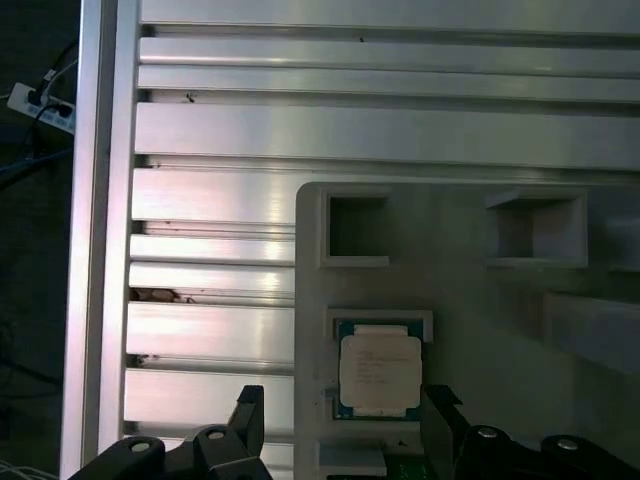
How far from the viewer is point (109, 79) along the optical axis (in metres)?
0.237

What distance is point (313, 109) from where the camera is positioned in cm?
23.4

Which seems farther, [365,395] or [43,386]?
[43,386]

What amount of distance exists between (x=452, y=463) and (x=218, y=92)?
22.1 cm

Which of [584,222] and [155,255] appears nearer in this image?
[584,222]

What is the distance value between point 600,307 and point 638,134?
0.120 meters

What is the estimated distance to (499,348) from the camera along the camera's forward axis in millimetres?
222

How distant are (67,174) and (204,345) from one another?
40.91 inches

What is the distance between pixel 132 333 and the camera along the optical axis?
0.766 ft

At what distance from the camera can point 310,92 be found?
234 mm

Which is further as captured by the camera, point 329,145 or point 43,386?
point 43,386

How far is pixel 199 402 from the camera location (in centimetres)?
23.2

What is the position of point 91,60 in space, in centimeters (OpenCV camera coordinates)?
(-13.6, -11.2, 23.6)

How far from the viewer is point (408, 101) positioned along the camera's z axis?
23.3cm

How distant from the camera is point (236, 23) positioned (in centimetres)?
23.6

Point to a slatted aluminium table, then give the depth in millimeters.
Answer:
(350, 130), 233 millimeters

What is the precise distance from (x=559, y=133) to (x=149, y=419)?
0.967ft

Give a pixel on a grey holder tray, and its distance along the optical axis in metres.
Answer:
(441, 231), 0.224 metres

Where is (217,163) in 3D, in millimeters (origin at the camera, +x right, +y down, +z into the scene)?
(-60, -49, 236)
